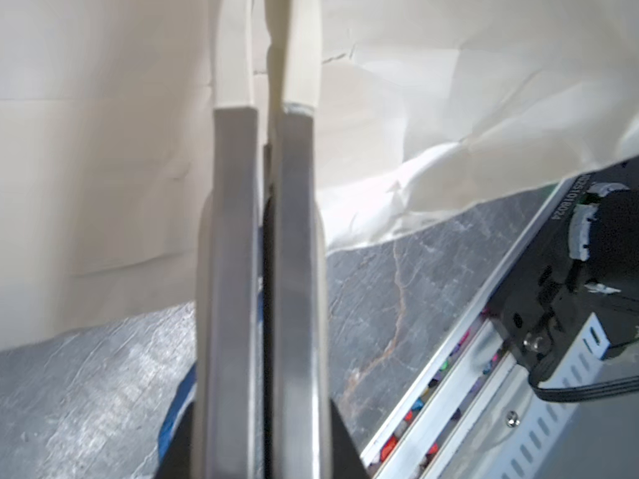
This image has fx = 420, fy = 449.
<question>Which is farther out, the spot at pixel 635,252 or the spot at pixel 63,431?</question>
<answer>The spot at pixel 635,252</answer>
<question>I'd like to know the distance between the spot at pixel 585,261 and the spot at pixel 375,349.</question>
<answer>Around 15.8 cm</answer>
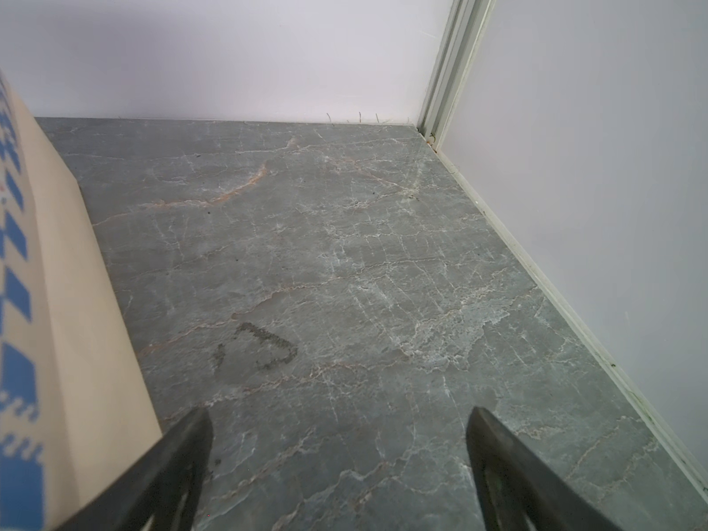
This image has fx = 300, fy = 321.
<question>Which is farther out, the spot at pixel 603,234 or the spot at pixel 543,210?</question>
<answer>The spot at pixel 543,210</answer>
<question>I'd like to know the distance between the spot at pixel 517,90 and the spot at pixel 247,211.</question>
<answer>Around 32.2 cm</answer>
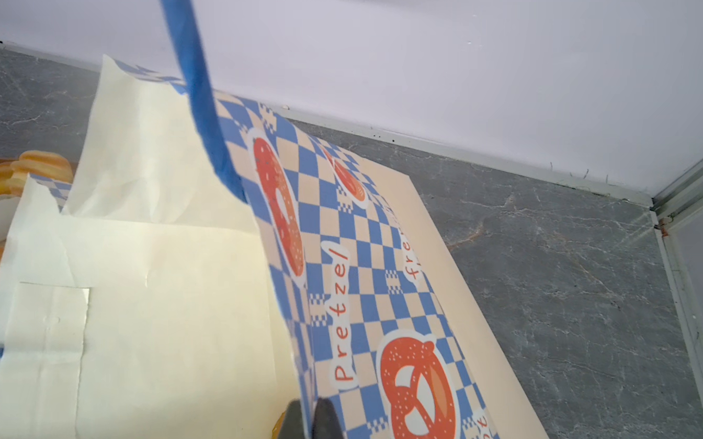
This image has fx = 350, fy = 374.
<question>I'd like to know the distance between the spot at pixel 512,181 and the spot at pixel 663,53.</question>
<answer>Around 19.2 cm</answer>
